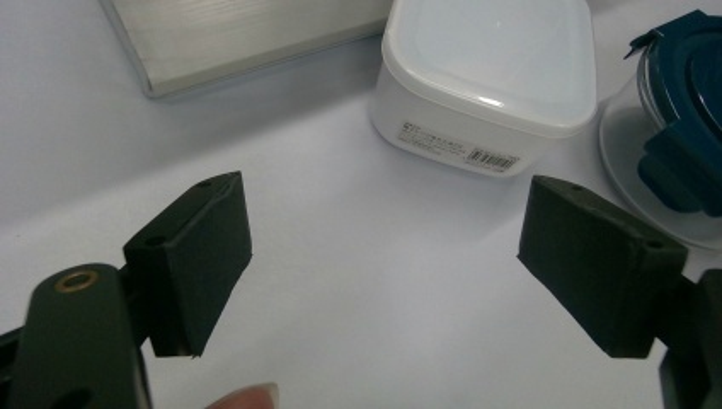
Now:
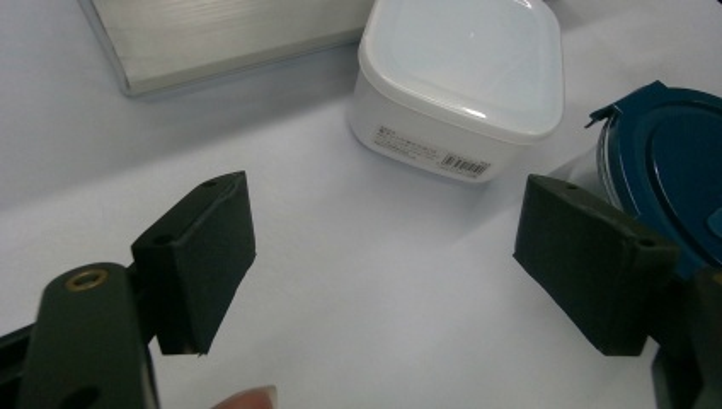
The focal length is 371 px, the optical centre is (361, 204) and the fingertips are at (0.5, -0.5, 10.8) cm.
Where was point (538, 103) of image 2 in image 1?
[570, 93]
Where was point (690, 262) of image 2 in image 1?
out of view
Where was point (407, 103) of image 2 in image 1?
[433, 97]
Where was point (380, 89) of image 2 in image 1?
[405, 83]
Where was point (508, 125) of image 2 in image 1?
[537, 117]
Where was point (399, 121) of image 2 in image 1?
[424, 116]
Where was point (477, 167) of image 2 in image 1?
[505, 162]
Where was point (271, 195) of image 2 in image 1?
[294, 194]
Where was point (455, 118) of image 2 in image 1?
[482, 111]
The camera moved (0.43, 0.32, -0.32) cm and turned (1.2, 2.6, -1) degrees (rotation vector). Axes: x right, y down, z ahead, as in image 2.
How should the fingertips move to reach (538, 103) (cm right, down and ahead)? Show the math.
Same point in image 1: (570, 93)
Lens distortion: small
With the camera's turn undone = (570, 93) rotated by (-1.2, -2.6, 1) degrees = (549, 107)
Parallax in x = 549 - 538 = 11 px
Pixels from centre = 549 - 361 = 188 px
Depth = (focal length · move right - pixels from centre · move ahead) / parallax = (371 · 0.43 - 188 · (-0.32)) / 11 = (159.53 - (-60.16)) / 11 = 219.69 / 11 = 20.0 cm
Right of the camera ≈ 9.7 cm
Down from the camera ≈ -5.5 cm
From the fingertips = (right, down, depth) - fingertips = (9.7, -5.5, 20.0) - (0.5, -0.5, 10.8) = (9.2, -5.0, 9.2) cm
Is that point where the fingertips would close? no
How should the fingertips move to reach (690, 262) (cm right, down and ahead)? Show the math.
Same point in image 1: out of view, so can't triangulate
Estimated depth ≈ 16.2 cm
Right of the camera ≈ 14.6 cm
Down from the camera ≈ 2.6 cm
From the fingertips = (right, down, depth) - fingertips = (14.6, 2.6, 16.2) - (0.5, -0.5, 10.8) = (14.1, 3.1, 5.4) cm
Is that point where the fingertips would close? no
